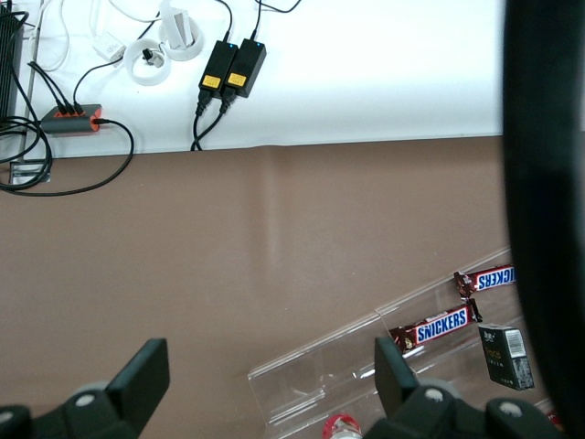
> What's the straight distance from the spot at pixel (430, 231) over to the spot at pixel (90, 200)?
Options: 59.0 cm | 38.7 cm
59.0 cm
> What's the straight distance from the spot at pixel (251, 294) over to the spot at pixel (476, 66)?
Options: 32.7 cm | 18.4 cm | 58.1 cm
58.1 cm
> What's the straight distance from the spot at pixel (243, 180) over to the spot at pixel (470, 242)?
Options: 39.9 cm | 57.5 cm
39.9 cm
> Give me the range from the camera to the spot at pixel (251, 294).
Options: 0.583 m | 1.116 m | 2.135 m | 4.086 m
0.583 m
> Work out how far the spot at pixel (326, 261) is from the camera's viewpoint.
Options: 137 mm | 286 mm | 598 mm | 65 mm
598 mm
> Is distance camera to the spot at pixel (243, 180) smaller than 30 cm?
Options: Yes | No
No
